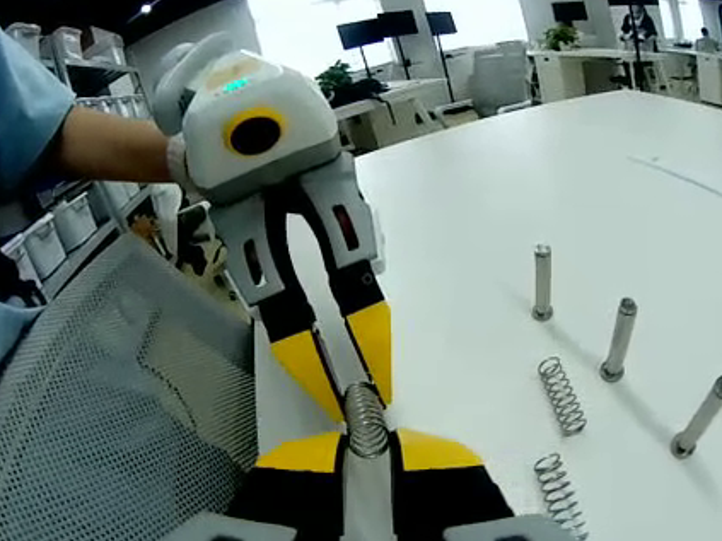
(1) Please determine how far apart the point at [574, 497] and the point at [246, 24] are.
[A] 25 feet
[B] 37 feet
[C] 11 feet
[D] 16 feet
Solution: D
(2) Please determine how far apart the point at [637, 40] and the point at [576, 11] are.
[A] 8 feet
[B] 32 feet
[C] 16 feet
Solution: A
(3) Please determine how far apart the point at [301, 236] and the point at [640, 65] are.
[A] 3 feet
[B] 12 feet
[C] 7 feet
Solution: B
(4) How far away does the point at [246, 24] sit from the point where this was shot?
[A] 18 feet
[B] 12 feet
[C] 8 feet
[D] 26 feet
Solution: B
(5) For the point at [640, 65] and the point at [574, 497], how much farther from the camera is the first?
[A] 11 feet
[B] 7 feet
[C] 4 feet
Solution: B
